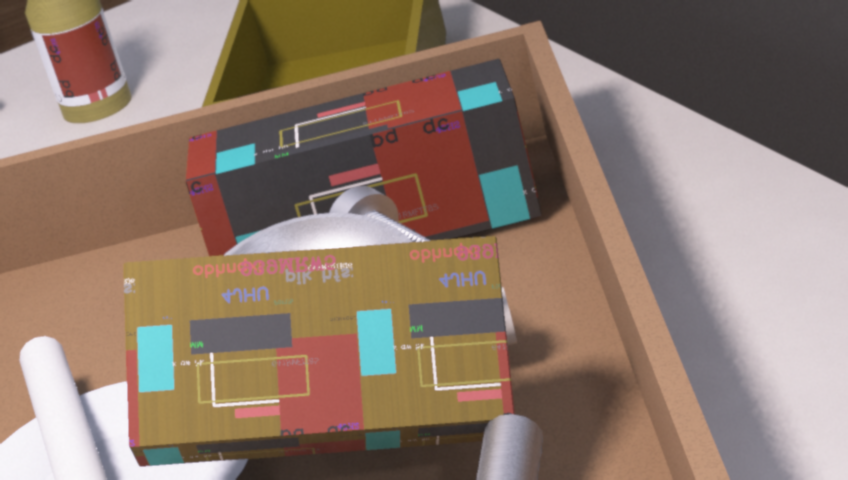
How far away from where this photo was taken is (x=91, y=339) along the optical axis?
1129 millimetres

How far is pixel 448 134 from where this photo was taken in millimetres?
1096

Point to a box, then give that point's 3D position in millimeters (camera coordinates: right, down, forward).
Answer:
[381,144], at (-24, -55, 1095)

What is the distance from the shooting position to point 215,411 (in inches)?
34.33

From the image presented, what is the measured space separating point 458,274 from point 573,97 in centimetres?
39.2

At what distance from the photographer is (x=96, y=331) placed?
1136mm

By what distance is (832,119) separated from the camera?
1223 millimetres

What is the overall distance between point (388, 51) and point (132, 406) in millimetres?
571

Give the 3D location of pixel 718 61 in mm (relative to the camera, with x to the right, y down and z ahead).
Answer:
(203, -123, 1320)

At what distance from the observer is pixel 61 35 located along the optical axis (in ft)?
4.517

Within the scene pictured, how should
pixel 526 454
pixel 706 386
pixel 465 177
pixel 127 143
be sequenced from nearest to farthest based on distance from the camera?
pixel 526 454 → pixel 706 386 → pixel 465 177 → pixel 127 143

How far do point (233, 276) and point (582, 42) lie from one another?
0.658 metres

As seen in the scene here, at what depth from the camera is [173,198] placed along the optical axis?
1.215 metres

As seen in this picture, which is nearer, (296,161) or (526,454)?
(526,454)

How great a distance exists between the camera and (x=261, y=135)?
3.715 feet

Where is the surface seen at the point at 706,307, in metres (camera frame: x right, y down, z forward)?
(0.150, 0.036, 1.015)

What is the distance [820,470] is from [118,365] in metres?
0.419

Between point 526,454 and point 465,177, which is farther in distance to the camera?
point 465,177
